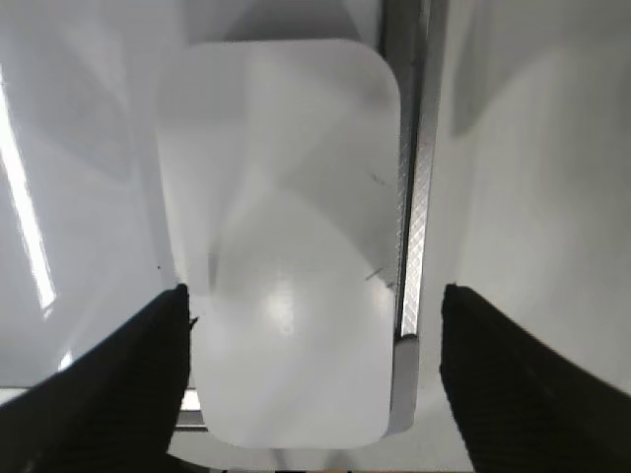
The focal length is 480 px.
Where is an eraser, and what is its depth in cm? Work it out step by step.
Pixel: (281, 246)
Opposite edges: (173, 244), (395, 244)
Size in the image = 395 − 173 = 222 px
Physical size ≈ 7.0 cm
Distance from the camera = focal length × physical size ÷ size in the image = 480 × 7.0 ÷ 222 = 15.1 cm
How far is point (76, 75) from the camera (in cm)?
16.4
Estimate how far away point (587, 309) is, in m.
0.203
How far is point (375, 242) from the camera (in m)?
0.148
